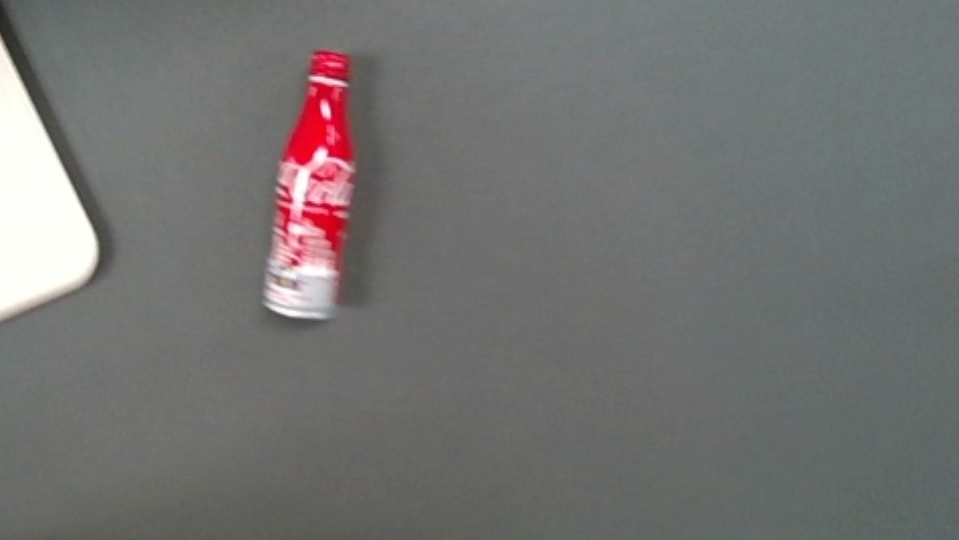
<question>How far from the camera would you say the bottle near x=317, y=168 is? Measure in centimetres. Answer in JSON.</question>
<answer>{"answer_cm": 51.4}</answer>
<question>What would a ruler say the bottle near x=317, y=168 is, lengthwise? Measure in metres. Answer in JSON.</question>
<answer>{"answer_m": 0.179}</answer>
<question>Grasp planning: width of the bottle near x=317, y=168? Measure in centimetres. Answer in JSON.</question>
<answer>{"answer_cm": 5.1}</answer>
